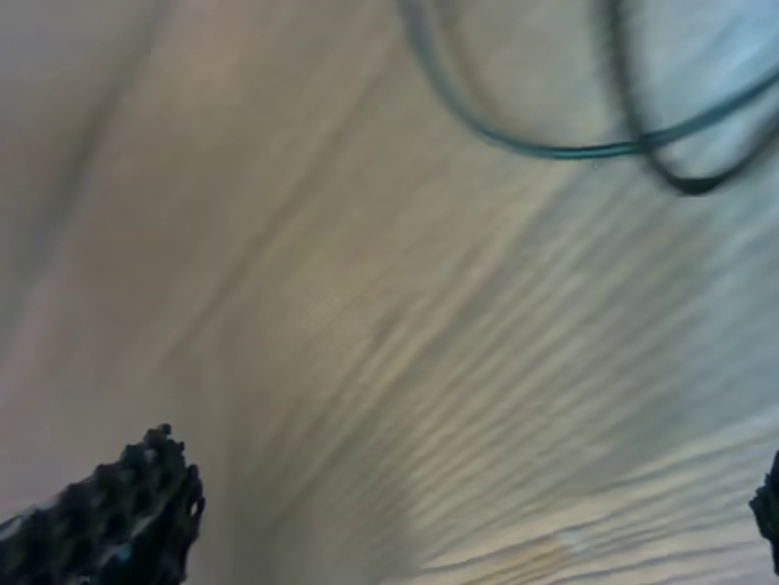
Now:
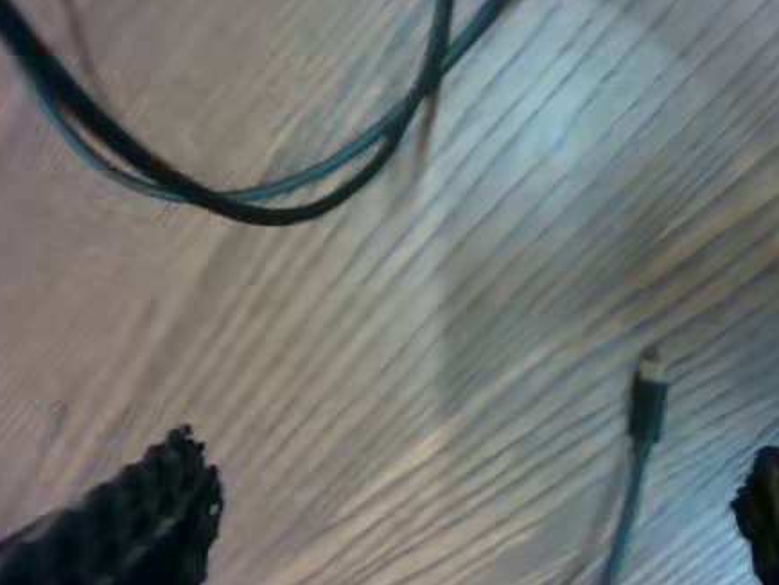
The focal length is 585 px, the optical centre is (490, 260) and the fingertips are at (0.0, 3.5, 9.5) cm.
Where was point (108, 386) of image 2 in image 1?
[427, 313]
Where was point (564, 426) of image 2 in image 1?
out of view
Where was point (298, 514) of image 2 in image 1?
[585, 465]
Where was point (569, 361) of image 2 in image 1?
out of view
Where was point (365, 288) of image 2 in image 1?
[702, 258]
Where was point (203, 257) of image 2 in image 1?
[532, 208]
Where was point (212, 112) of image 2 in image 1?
[559, 71]
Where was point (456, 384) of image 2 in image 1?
out of view
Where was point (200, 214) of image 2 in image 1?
[536, 168]
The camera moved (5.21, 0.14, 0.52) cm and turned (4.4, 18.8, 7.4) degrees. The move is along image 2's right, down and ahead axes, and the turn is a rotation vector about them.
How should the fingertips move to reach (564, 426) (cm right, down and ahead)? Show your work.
Match in image 1: out of view, so can't triangulate
Estimated depth ≈ 21.3 cm
Right of the camera = (x - centre x) * depth / focal length = (564 - 490) * 21.3 / 585 = 2.7 cm
Down from the camera = (y - centre y) * depth / focal length = (426 - 260) * 21.3 / 585 = 6.0 cm
Offset = (right, down, depth) - fingertips = (2.7, 6.0, 21.3) - (0.0, 3.5, 9.5) = (2.7, 2.5, 11.8) cm
Between the fingers? no
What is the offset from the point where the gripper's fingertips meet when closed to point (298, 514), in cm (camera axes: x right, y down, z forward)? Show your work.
Match in image 1: (585, 465)
Lens distortion: small
With the camera's turn undone = (585, 465) rotated by (-4.4, -18.8, -7.4) degrees = (421, 514)
Shift in x = 421 - 298 = 123 px
Pixels from centre = 421 - 490 = -69 px
Depth = (focal length * move right - pixels from centre * move ahead) / shift = (585 * 5.21 - (-69) * 0.52) / 123 = (3047.85 - (-35.88)) / 123 = 3083.73 / 123 = 25.1 cm
Right of the camera = (x - centre x) * depth / focal length = (298 - 490) * 25.1 / 585 = -8.2 cm
Down from the camera = (y - centre y) * depth / focal length = (514 - 260) * 25.1 / 585 = 10.9 cm
Offset = (right, down, depth) - fingertips = (-8.2, 10.9, 25.1) - (0.0, 3.5, 9.5) = (-8.2, 7.4, 15.6) cm
Between the fingers? no
